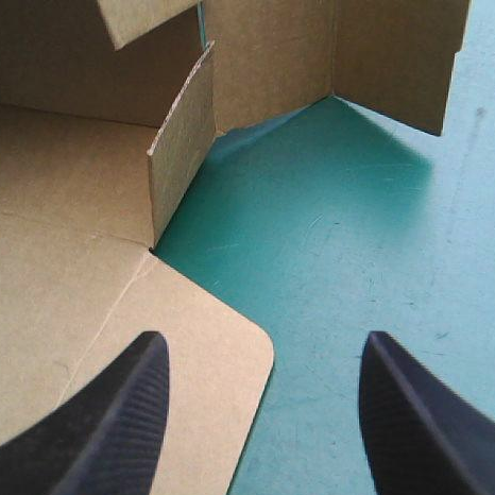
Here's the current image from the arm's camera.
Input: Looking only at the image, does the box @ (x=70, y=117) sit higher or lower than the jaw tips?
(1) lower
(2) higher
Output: 2
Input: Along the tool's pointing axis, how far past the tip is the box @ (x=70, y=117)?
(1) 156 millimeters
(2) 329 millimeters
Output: 2
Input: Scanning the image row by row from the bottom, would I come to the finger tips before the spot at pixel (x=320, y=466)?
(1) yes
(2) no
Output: 2
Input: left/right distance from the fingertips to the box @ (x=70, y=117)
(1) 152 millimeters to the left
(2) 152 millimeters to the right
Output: 1
